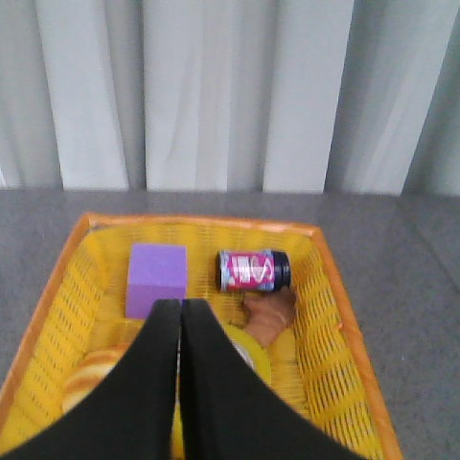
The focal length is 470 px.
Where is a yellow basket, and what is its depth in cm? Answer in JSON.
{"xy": [78, 320], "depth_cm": 47.6}
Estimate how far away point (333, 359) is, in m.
0.429
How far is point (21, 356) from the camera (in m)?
0.383
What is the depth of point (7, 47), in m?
0.639
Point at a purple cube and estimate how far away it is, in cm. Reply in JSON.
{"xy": [158, 265], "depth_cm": 49.0}
